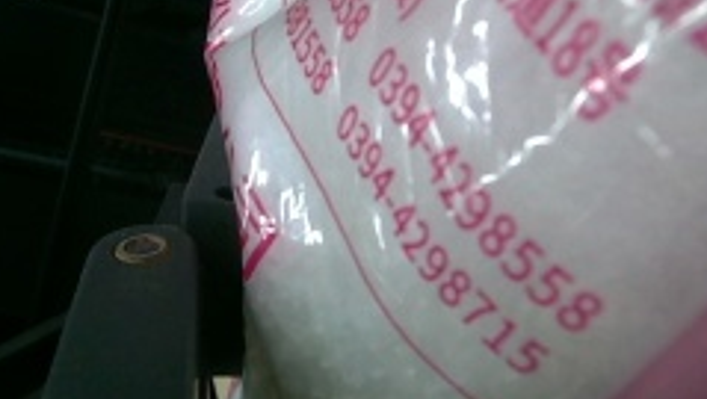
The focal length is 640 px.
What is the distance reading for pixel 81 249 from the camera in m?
1.53

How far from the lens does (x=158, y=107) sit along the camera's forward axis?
1892mm

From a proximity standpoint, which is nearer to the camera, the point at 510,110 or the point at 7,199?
the point at 510,110

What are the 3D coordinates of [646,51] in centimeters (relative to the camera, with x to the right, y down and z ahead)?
(2.1, -1.1, 4.7)

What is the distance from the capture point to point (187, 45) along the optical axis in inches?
71.25

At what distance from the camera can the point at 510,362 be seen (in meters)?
0.06

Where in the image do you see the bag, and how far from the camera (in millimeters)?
(587, 137), 50 millimeters

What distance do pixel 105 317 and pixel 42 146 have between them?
2012 mm

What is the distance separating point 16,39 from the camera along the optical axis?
5.854ft

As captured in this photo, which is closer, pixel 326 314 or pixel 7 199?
pixel 326 314

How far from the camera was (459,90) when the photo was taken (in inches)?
2.17

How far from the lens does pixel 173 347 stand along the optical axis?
6.4 centimetres

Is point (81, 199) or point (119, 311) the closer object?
point (119, 311)

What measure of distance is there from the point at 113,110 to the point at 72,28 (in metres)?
0.27

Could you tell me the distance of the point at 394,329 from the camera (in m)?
0.06

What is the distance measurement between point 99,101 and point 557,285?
1.36 metres

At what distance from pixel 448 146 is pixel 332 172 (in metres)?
0.01

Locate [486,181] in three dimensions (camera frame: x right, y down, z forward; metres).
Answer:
(0.011, -0.002, 0.054)
